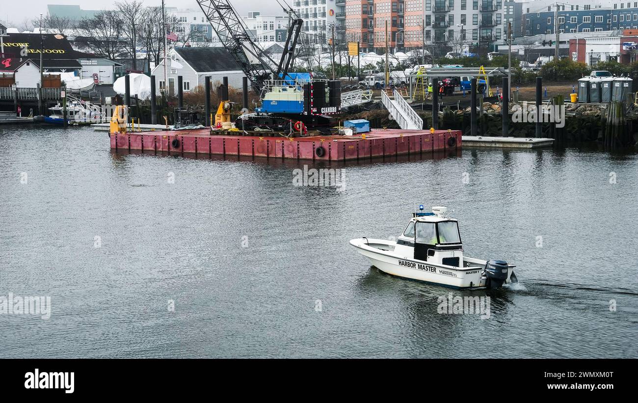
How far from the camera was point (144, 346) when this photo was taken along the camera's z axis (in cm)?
2258

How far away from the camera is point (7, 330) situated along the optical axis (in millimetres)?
23969

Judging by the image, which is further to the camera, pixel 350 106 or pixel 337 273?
pixel 350 106

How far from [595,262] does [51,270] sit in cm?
1934

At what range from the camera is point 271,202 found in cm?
4188

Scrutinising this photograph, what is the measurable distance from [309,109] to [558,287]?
119ft

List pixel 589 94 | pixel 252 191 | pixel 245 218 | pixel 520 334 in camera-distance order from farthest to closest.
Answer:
pixel 589 94 → pixel 252 191 → pixel 245 218 → pixel 520 334

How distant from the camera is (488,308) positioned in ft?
82.8

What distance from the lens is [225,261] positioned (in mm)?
30812

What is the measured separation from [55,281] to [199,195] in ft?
55.0

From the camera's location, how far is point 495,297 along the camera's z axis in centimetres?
2600

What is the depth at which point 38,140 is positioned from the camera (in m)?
74.1

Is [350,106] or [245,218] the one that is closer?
[245,218]

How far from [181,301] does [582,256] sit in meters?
14.6

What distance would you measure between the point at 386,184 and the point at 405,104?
24.2 meters

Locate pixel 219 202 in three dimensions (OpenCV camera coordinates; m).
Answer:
(-5.03, 0.07, 42.66)

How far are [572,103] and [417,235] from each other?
48745 millimetres

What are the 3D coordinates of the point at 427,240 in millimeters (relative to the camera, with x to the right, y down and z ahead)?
(3495, 1268, 27203)

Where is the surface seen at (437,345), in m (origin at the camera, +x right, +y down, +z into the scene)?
(3.22, 3.91, 22.89)

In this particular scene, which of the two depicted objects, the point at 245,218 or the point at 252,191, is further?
the point at 252,191

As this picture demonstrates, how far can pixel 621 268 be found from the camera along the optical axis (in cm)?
2884

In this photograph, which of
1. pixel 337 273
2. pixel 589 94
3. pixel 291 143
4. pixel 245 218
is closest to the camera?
pixel 337 273

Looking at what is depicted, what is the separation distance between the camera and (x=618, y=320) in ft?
78.2
